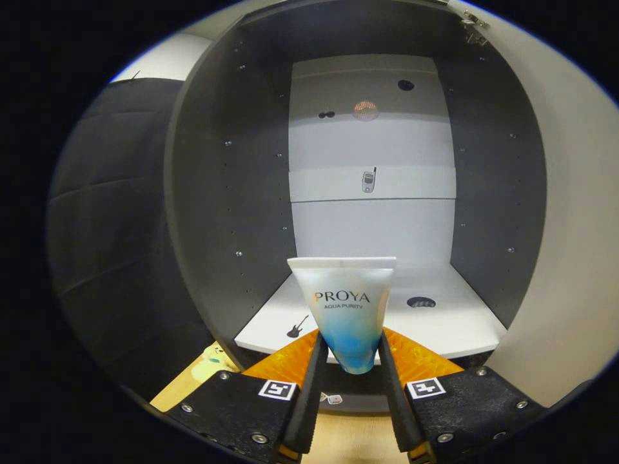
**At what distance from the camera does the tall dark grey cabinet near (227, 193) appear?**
approx. 0.263 metres

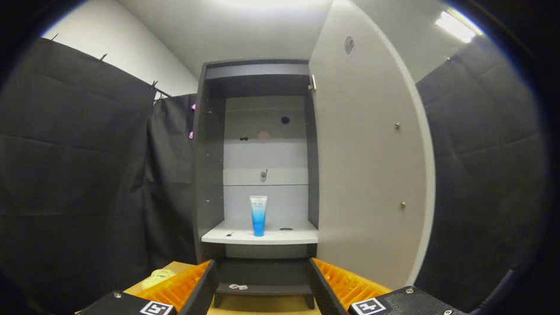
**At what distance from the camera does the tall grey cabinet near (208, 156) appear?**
approx. 0.608 metres

